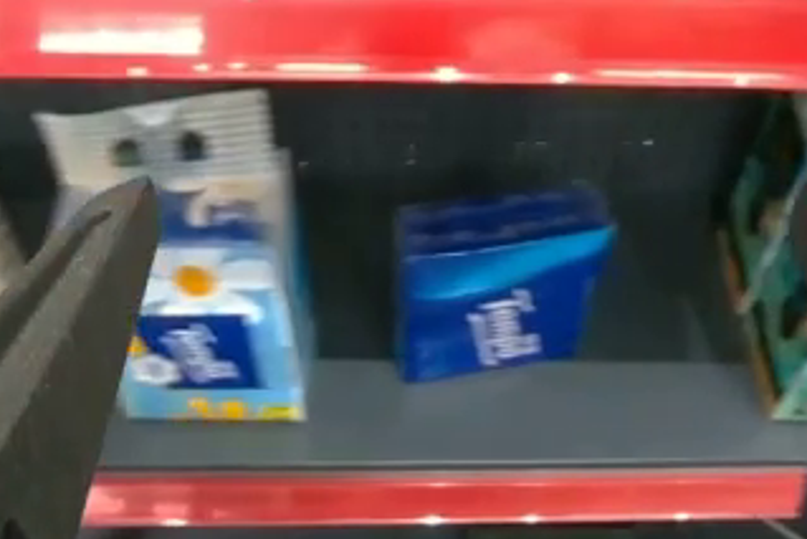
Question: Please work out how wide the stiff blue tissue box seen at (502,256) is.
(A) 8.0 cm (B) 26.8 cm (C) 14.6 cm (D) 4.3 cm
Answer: C

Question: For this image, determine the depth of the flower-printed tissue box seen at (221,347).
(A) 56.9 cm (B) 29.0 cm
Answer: A

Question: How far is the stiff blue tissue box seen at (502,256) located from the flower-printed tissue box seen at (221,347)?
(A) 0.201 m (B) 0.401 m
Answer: A

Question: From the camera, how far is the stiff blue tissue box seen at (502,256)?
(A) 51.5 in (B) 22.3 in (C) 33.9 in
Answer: B

